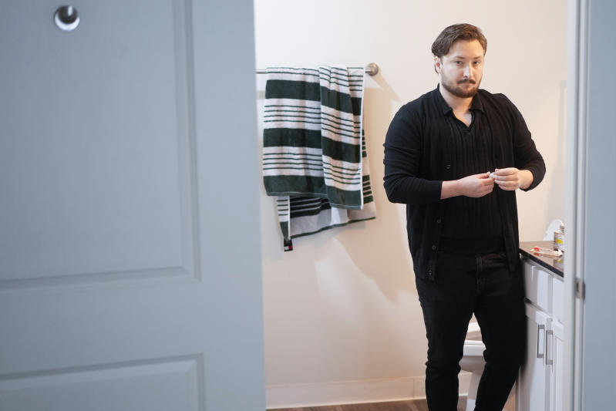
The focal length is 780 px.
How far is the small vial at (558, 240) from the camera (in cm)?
291.4
